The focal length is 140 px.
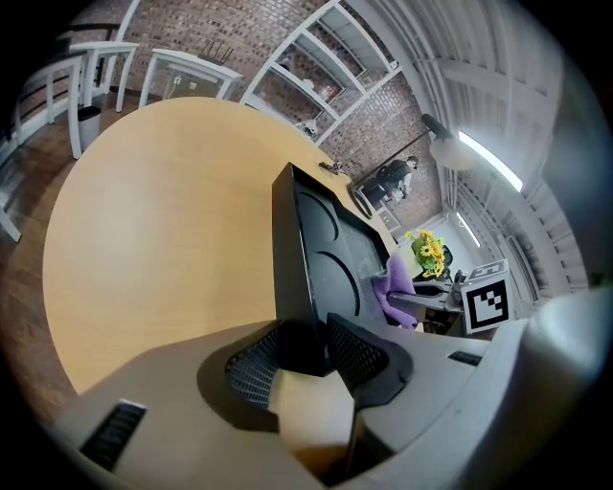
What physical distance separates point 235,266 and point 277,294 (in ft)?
0.142

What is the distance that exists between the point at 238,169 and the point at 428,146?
12.742 feet

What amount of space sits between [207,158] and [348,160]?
9.137 feet

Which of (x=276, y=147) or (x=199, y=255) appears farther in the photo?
(x=276, y=147)

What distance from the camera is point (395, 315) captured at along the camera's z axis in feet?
0.692

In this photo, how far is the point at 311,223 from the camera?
16.2cm

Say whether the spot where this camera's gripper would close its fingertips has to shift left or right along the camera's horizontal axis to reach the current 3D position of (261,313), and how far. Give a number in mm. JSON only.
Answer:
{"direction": "left", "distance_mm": 45}

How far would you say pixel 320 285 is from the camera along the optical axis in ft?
0.438

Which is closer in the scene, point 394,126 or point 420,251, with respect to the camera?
point 420,251

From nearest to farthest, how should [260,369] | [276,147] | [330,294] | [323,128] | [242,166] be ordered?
[260,369]
[330,294]
[242,166]
[276,147]
[323,128]

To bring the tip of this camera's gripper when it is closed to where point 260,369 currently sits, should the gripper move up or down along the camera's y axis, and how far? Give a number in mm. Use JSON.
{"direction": "down", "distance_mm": 29}

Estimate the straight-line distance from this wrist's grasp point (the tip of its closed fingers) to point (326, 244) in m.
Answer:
0.072

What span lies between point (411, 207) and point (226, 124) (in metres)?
4.968

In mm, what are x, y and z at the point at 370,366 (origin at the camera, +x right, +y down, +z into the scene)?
(35, 68, 61)

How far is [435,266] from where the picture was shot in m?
0.370

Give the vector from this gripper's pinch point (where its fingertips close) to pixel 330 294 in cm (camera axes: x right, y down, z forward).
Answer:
(1.6, -0.3, 2.6)

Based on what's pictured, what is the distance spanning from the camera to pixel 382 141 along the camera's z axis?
2114 mm

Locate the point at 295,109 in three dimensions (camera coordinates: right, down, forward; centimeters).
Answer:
(-15.2, -182.9, 156.5)

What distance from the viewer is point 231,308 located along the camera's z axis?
9.6 cm

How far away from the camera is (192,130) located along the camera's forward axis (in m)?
0.158

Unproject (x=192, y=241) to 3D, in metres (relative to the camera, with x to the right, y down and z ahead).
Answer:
(-0.093, -0.001, 0.100)

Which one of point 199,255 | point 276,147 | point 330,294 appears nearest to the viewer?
point 199,255

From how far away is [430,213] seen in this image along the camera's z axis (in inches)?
169.61

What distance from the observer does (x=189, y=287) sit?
8.4cm

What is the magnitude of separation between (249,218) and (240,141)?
0.617 feet

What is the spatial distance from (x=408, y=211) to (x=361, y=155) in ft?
9.222
